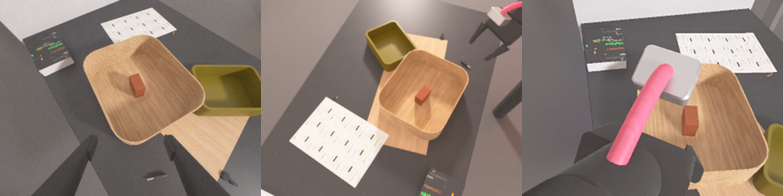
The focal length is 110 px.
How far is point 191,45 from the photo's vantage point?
1.550 feet

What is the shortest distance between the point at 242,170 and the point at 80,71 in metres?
0.560

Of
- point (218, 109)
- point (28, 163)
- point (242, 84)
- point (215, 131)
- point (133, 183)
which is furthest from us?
point (28, 163)

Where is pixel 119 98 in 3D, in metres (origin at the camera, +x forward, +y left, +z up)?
(0.358, 0.038, -0.003)

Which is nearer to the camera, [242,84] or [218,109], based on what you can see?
[218,109]

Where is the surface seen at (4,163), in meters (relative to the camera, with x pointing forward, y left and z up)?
(0.959, 1.096, -0.570)

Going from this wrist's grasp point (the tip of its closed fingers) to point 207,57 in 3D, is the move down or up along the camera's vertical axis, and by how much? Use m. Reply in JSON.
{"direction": "up", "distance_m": 0.208}

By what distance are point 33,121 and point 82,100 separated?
114.3 cm

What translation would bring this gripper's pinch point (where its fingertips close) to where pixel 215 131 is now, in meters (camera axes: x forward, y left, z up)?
(0.201, -0.247, -0.053)

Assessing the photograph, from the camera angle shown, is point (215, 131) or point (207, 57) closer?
point (215, 131)

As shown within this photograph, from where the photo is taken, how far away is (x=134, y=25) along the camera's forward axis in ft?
1.726

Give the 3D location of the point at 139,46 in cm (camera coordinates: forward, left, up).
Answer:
(41.0, -3.3, 19.2)

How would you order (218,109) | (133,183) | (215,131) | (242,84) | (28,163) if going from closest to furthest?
(133,183), (218,109), (215,131), (242,84), (28,163)

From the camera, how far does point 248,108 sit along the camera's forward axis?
29.1 centimetres

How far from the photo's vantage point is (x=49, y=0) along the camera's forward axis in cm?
45.4

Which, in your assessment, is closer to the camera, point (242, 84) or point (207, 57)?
point (242, 84)

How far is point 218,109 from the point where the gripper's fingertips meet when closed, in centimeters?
28.7

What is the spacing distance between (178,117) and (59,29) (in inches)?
25.07

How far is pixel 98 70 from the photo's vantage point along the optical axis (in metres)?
0.408

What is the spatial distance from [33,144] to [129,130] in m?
1.195

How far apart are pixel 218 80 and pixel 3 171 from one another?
164.1cm

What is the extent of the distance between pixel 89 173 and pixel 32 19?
1077 mm

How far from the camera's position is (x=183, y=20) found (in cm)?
54.8

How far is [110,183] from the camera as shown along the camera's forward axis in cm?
26.6

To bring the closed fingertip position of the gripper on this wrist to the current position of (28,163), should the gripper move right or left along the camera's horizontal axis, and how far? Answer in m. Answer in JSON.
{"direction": "left", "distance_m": 0.890}

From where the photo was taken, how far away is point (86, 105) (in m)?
0.352

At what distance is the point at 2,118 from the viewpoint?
112.9 cm
